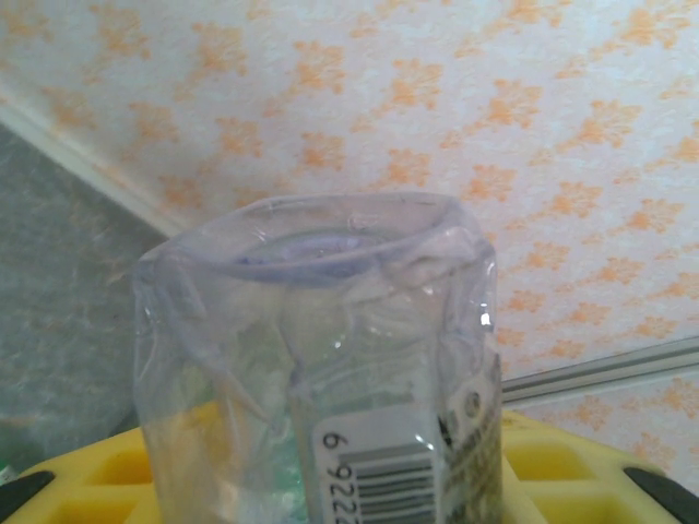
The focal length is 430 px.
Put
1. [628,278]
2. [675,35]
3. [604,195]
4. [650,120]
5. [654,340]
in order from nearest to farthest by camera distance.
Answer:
[675,35], [650,120], [604,195], [628,278], [654,340]

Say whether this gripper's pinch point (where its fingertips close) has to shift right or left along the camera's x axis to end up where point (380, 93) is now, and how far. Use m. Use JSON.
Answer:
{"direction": "right", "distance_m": 0.034}

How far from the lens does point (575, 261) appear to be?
544 millimetres

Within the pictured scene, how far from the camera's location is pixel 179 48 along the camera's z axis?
1.337 feet

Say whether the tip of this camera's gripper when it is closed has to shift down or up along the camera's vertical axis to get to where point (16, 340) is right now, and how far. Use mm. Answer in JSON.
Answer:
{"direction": "down", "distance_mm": 35}

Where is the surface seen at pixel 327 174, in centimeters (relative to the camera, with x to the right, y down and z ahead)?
(-2.0, -10.3, 49.6)

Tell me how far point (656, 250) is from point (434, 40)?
374mm

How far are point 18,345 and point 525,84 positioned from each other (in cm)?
52.0

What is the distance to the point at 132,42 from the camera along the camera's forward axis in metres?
0.409

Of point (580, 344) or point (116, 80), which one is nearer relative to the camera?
point (116, 80)

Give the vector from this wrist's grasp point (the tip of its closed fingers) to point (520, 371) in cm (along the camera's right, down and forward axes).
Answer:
(31.0, 15.7, 66.1)

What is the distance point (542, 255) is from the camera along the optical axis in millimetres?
546

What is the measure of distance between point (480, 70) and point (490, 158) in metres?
0.098

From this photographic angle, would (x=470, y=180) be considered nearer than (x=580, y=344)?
Yes

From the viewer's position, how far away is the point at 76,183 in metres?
0.483

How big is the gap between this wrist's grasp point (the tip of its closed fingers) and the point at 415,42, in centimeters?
37.0

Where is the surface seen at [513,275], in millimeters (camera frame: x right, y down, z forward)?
(229, 17, 578)

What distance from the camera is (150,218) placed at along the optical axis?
0.543 metres

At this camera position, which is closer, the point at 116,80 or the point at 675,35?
the point at 675,35

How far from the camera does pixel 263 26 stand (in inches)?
15.11

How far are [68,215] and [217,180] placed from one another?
0.165 m

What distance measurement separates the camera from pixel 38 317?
40.5cm

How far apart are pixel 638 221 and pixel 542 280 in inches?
5.33

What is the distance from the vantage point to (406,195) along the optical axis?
1.759 ft

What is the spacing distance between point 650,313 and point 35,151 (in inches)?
31.50

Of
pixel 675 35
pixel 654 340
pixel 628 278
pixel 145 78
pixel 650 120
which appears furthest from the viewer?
pixel 654 340

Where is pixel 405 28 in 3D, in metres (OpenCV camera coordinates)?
(0.053, -0.203, 0.370)
